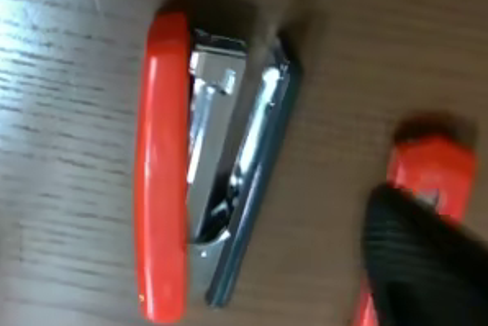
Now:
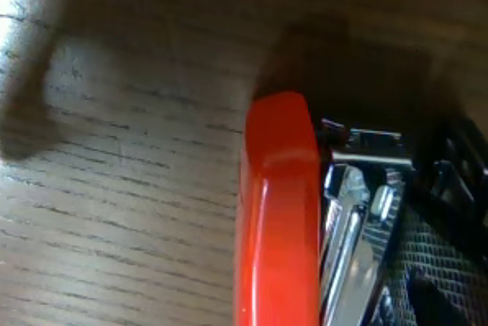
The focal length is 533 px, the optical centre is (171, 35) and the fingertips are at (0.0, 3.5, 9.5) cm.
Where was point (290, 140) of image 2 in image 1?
[169, 35]
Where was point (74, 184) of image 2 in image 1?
[40, 108]
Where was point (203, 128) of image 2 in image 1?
[122, 60]
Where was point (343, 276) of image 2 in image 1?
[204, 129]
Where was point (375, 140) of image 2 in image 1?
[227, 43]
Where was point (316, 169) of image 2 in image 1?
[185, 52]
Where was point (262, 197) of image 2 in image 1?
[152, 73]
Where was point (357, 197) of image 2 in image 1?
[212, 75]
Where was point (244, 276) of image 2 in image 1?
[140, 130]
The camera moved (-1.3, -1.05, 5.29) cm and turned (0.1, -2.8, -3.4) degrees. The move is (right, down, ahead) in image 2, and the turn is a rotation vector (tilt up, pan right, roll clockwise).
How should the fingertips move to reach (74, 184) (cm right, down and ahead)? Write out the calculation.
Match in image 1: (40, 108)
Lens distortion: small
With the camera's turn undone = (40, 108) rotated by (-0.1, 2.8, 3.4) degrees = (63, 101)
Parallax in y = 101 - 184 = -83 px
Pixels from centre = 101 - 35 = 66 px
Depth = (focal length * move down - pixels from centre * move ahead) / parallax = (533 * (-1.05) - 66 * 5.29) / (-83) = (-559.65 - 349.14) / (-83) = -908.79 / (-83) = 10.9 cm
Right of the camera = (x - centre x) * depth / focal length = (74 - 171) * 10.9 / 533 = -2.0 cm
Down from the camera = (y - centre y) * depth / focal length = (184 - 35) * 10.9 / 533 = 3.0 cm
From the fingertips = (right, down, depth) - fingertips = (-2.0, 3.0, 10.9) - (0.0, 3.5, 9.5) = (-2.0, -0.5, 1.4) cm
Between the fingers? no
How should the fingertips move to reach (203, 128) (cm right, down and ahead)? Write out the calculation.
Match in image 1: (122, 60)
Lens distortion: small
With the camera's turn undone = (122, 60) rotated by (-0.1, 2.8, 3.4) degrees = (147, 59)
Parallax in y = 59 - 128 = -69 px
Pixels from centre = 59 - 35 = 24 px
Depth = (focal length * move down - pixels from centre * move ahead) / parallax = (533 * (-1.05) - 24 * 5.29) / (-69) = (-559.65 - 126.96) / (-69) = -686.61 / (-69) = 10.0 cm
Right of the camera = (x - centre x) * depth / focal length = (203 - 171) * 10.0 / 533 = 0.6 cm
Down from the camera = (y - centre y) * depth / focal length = (128 - 35) * 10.0 / 533 = 1.7 cm
From the fingertips = (right, down, depth) - fingertips = (0.6, 1.7, 10.0) - (0.0, 3.5, 9.5) = (0.6, -1.8, 0.5) cm
Between the fingers? maybe
